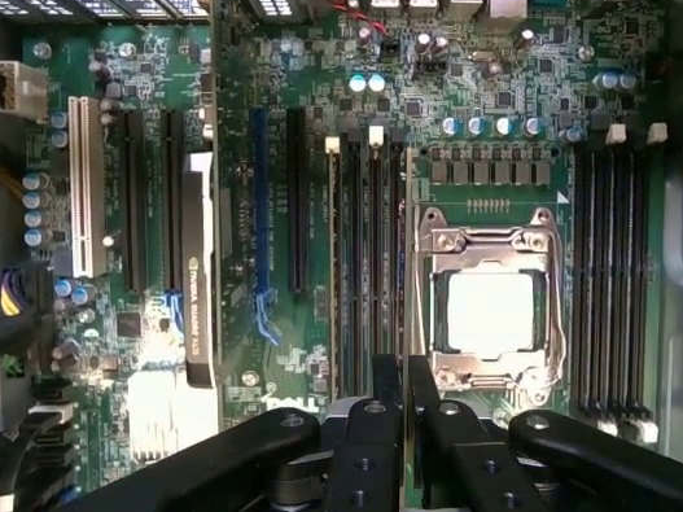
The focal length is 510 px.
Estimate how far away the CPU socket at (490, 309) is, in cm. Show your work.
Physical size ≈ 8.2 cm
Edge pixels: (490, 227), (490, 389)
Apparent size = 389 − 227 = 162 px
Depth = focal length × physical size / apparent size = 510 × 8.2 / 162 = 25.8 cm
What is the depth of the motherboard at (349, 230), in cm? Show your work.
Physical size ≈ 31.6 cm
Edge pixels: (26, 241), (659, 220)
Apparent size = √((659 − 26)² + (241 − 220)²) = 633 px
Depth = focal length × physical size / apparent size = 510 × 31.6 / 633 = 25.5 cm
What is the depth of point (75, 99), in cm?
23.6
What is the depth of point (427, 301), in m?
0.256
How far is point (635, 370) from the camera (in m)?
0.262
